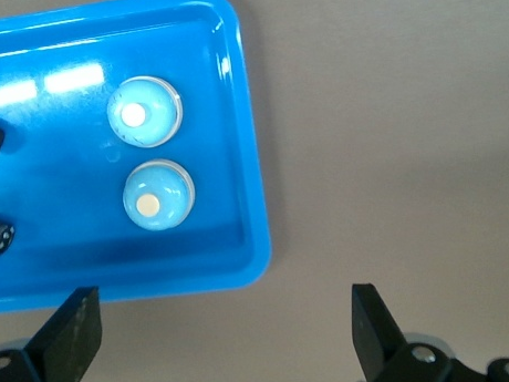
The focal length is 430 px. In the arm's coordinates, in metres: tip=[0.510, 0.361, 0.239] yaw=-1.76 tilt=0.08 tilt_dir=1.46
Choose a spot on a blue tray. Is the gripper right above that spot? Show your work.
Blue tray: pixel (41, 73)
Going straight down, the gripper lands at: (257, 176)
Gap right in the picture ≈ -0.203 m
Gap up in the picture ≈ 0.092 m
Picture right, in the arm's axes = (cos(yaw), sin(yaw)) = (cos(-1.76), sin(-1.76)) = (-0.188, -0.982)
Picture up, in the arm's axes = (-sin(yaw), cos(yaw)) = (0.982, -0.188)
Move = gap right * picture right + gap up * picture up = -0.203 * (-0.188, -0.982) + 0.092 * (0.982, -0.188) = (0.129, 0.182) m
Goal = tip + move = (0.510, 0.361) + (0.129, 0.182) = (0.639, 0.543) m
Length of the move = sqrt(0.129^2 + 0.182^2) = 0.223 m
Lined up (within 0.02 m)? 0.223 >= 0.02, so no
